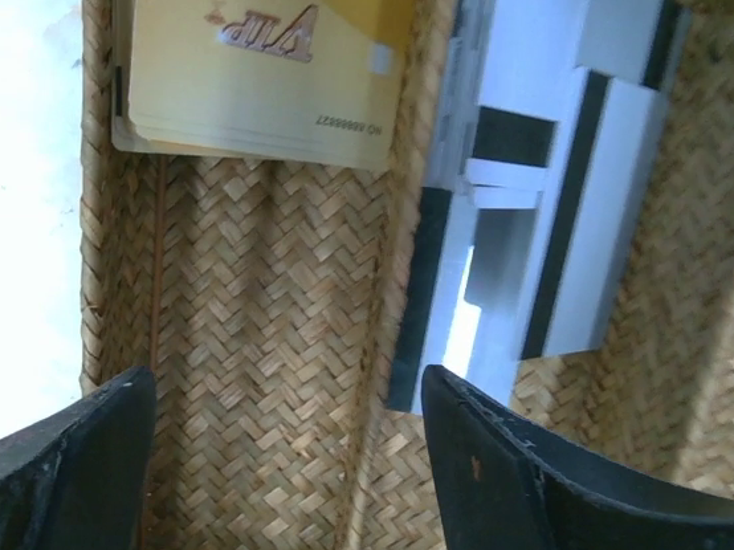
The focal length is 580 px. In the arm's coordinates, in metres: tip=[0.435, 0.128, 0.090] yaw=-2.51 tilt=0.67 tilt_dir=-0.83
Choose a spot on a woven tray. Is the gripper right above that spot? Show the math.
Woven tray: at (96, 239)
Going straight down, the gripper lands at: (307, 314)
Gap right in the image ≈ -0.052 m
Gap up in the image ≈ 0.033 m
Image right, in the arm's axes = (cos(yaw), sin(yaw)) = (cos(-2.51), sin(-2.51)) = (-0.807, -0.590)
Image up, in the arm's axes = (-sin(yaw), cos(yaw)) = (0.590, -0.807)
Move = gap right × image right + gap up × image up = -0.052 × (-0.807, -0.590) + 0.033 × (0.590, -0.807) = (0.061, 0.004) m
Target = tip + move = (0.435, 0.128) + (0.061, 0.004) = (0.496, 0.132) m
Distance to move = √(0.061² + 0.004²) = 0.061 m
Lined up (within 0.02 m)? 0.061 ≥ 0.02, so no
